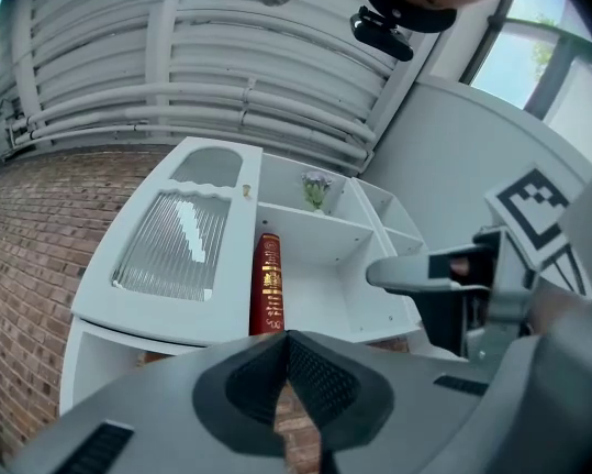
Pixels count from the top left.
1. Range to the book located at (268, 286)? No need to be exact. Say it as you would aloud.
Thirty-five centimetres.
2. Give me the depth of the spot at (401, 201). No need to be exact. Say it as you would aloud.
One hundred twelve centimetres.
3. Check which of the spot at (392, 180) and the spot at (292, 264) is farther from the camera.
The spot at (392, 180).
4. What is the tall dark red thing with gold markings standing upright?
It's a thick book with gold decoration on its spine.
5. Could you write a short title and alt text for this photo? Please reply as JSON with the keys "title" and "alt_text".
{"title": "Gripper Facing a White Cabinet", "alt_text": "A wide-angle view past gripper fingers toward a white cabinet with open shelves and a ribbed glass door, beside a brick-patterned surface."}
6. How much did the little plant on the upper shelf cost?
Can't tell from the photo.
